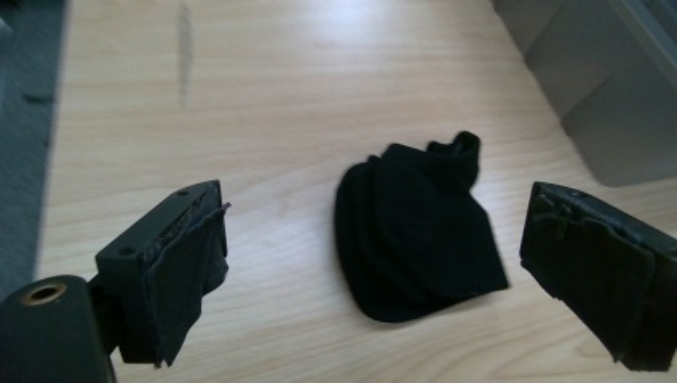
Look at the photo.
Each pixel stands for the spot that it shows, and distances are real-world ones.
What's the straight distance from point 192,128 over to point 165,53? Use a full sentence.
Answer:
Taking depth into account, point 192,128 and point 165,53 are 6.1 cm apart.
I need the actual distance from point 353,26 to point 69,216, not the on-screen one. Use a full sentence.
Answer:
The distance separating point 353,26 and point 69,216 is roughly 21.4 cm.
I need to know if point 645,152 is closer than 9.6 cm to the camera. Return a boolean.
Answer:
false
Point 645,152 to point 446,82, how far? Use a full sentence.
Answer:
The direct distance between point 645,152 and point 446,82 works out to 12.1 cm.
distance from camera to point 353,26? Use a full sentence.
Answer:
The camera sees point 353,26 at a depth of 25.2 cm.
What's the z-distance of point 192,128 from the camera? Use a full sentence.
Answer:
In this image, the depth of point 192,128 is roughly 20.5 cm.
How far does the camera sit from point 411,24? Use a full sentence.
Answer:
In this image, the depth of point 411,24 is roughly 26.0 cm.
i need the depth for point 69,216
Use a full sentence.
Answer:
The range from the camera to point 69,216 is 17.7 cm.
